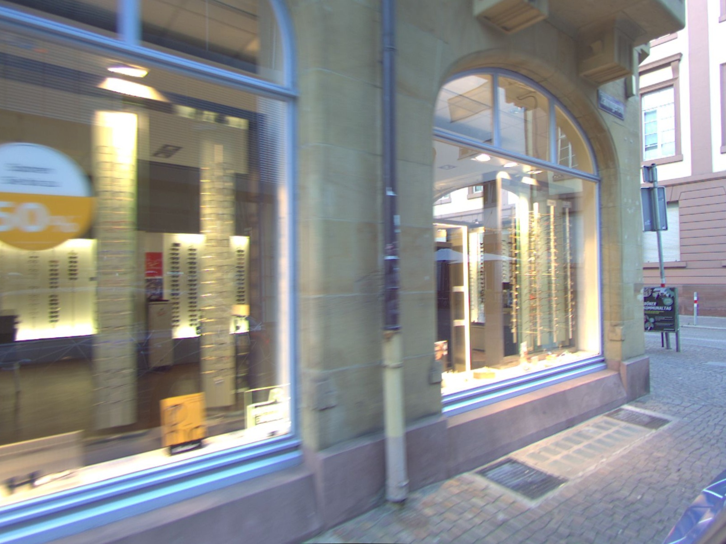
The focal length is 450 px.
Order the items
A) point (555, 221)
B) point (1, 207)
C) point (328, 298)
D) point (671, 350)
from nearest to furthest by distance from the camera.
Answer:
point (1, 207)
point (328, 298)
point (555, 221)
point (671, 350)

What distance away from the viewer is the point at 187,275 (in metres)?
8.04

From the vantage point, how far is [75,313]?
28.1ft

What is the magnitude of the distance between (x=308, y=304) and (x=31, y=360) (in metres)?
7.74

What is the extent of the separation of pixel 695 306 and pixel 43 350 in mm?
19402

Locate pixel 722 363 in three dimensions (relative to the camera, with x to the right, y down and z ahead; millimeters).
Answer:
(5857, 1439, 7456)

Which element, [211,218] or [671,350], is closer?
[211,218]

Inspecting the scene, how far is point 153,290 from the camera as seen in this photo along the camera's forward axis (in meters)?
7.60

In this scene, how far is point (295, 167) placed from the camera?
9.23ft

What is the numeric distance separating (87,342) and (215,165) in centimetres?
742

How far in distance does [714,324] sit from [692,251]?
3610 mm

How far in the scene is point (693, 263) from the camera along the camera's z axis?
643 inches

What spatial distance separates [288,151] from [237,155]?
1.13ft

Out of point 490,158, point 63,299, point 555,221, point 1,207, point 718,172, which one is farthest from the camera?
point 718,172

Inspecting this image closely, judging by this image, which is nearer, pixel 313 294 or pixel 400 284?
pixel 313 294

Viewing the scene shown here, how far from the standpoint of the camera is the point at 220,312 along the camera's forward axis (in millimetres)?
2715

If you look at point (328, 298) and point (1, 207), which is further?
point (328, 298)

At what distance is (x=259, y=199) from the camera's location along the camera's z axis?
2.91 metres

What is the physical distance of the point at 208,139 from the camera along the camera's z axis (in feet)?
9.24

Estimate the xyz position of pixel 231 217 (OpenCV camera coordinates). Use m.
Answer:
(-0.88, -0.35, 2.97)

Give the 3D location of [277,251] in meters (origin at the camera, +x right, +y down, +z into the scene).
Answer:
(-0.58, -0.13, 3.00)

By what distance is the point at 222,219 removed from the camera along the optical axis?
2.88 meters

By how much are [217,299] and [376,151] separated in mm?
1373
